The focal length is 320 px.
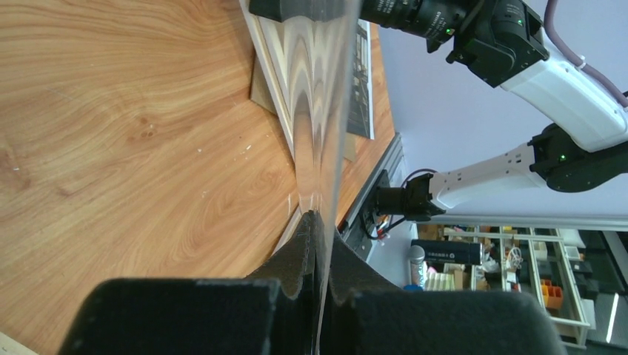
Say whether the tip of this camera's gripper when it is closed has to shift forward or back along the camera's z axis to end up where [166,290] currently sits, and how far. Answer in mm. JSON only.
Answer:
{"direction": "back", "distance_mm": 116}

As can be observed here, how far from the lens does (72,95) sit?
210 mm

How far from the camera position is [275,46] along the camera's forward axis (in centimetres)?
37.0

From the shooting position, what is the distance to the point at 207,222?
0.309 meters

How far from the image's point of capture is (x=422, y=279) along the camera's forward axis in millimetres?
1014

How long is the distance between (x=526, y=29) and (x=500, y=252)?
15.147 ft

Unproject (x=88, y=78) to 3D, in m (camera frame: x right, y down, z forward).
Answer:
(-0.160, -0.071, 0.219)

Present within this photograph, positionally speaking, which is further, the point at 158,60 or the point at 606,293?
the point at 606,293

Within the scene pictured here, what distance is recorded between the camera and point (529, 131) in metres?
0.833

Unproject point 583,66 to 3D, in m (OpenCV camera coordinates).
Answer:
(0.296, -0.129, 0.355)

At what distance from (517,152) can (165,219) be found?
1.688 ft

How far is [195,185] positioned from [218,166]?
34mm

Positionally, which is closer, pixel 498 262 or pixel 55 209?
pixel 55 209

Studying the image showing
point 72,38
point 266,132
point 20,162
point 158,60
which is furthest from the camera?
point 266,132

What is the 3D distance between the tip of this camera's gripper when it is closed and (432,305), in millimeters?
118

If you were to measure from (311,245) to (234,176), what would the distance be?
0.851ft

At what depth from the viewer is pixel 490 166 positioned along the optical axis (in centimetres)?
54.5

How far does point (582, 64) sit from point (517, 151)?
0.180 meters

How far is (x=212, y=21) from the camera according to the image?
0.319m

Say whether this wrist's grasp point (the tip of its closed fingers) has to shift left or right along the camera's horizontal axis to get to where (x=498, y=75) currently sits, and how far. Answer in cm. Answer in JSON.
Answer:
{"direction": "right", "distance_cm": 19.0}

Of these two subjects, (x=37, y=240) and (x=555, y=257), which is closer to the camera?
(x=37, y=240)

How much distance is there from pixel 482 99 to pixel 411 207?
0.395 m

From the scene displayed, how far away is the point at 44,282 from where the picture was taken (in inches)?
7.66

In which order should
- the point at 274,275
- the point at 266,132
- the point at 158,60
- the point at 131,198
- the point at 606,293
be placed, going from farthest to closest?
the point at 606,293 → the point at 266,132 → the point at 158,60 → the point at 131,198 → the point at 274,275

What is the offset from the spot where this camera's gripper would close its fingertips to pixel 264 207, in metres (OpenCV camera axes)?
(-0.065, 0.015, 0.237)

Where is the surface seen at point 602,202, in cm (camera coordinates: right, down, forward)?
(72.8, 5.6, 81.6)

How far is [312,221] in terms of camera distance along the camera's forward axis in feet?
0.409
